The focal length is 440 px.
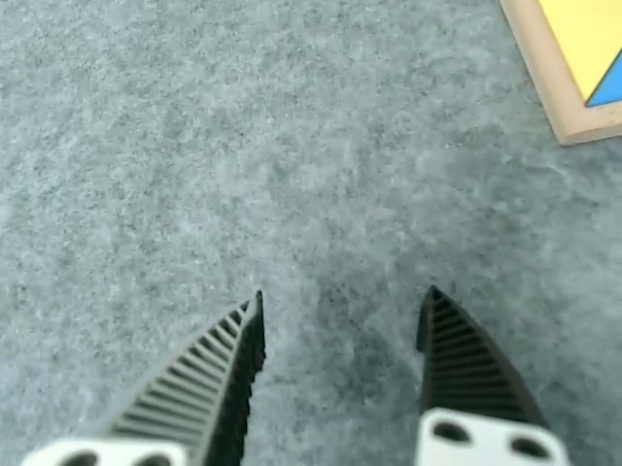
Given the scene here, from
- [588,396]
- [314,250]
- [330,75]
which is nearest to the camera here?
[588,396]

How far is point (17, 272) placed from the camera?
0.612 ft

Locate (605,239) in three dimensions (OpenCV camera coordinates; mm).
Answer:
(94, 1, 137)

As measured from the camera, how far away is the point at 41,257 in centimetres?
18.7

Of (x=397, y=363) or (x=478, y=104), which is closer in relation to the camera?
(x=397, y=363)

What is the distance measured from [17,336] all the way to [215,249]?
87 mm

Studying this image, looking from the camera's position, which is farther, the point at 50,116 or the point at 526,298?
the point at 50,116

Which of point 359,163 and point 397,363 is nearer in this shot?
point 397,363

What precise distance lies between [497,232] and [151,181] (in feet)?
0.454

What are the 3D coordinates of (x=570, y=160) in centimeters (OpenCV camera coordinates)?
(9.1, -2.6, 14.9)

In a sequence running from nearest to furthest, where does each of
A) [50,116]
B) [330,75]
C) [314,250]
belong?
[314,250], [330,75], [50,116]

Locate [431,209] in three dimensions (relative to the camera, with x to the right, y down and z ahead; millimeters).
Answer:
(45, -10, 155)

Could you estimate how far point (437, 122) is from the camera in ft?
0.549

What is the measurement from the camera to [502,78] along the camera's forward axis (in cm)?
16.8

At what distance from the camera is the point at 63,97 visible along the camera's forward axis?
0.731 feet

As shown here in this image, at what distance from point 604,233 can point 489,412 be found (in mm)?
90

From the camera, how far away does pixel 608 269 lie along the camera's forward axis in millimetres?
133

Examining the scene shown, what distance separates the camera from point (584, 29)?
0.515 ft

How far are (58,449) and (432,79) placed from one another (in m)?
0.170

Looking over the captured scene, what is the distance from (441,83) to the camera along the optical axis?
0.571 ft

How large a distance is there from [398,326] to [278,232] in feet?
0.184

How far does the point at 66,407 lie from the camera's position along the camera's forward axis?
0.158 m

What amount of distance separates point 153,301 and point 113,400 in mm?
36
